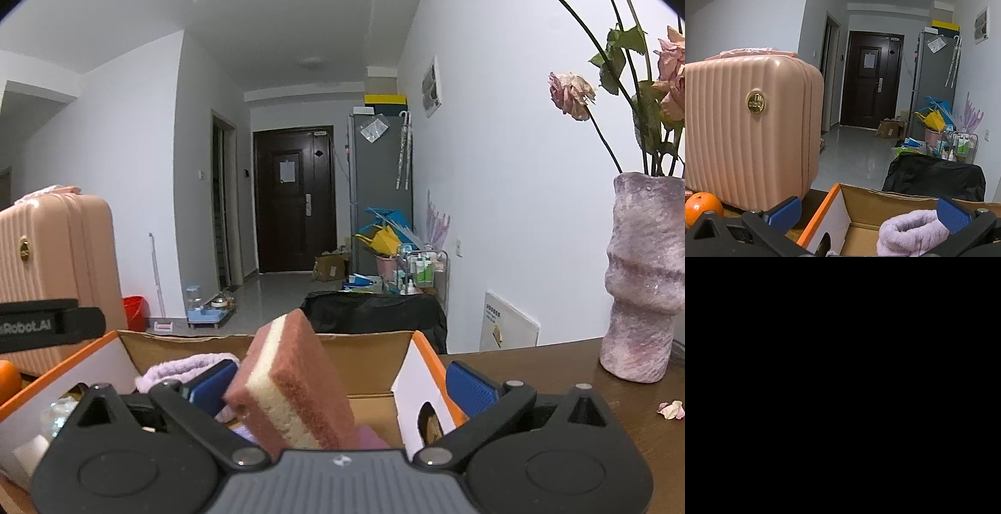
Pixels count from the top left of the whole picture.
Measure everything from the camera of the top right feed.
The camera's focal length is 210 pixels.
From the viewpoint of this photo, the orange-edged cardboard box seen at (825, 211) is 22.5 centimeters away.
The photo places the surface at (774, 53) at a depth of 32.0 centimeters.
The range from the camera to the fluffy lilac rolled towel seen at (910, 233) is 21.0 centimeters.
